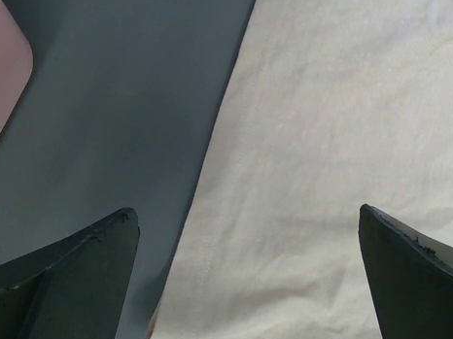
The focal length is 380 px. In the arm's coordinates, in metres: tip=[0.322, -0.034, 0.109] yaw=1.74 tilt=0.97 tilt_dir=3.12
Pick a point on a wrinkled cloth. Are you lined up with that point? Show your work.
Wrinkled cloth: at (389, 86)
Where the gripper would land, going straight down: (208, 209)
Offset right in the picture: about 0.126 m
Offset up in the picture: about 0.084 m
Picture right, in the arm's axes = (cos(yaw), sin(yaw)) = (cos(1.74), sin(1.74)) = (-0.168, 0.986)
Picture up, in the arm's axes = (-sin(yaw), cos(yaw)) = (-0.986, -0.168)
Move = offset right * picture right + offset up * picture up = 0.126 * (-0.168, 0.986) + 0.084 * (-0.986, -0.168) = (-0.104, 0.110) m
New position = tip + move = (0.322, -0.034) + (-0.104, 0.110) = (0.218, 0.076) m
Length of the move = sqrt((-0.104)^2 + 0.110^2) = 0.151 m
Lined up (within 0.02 m)? 0.151 >= 0.02, so no
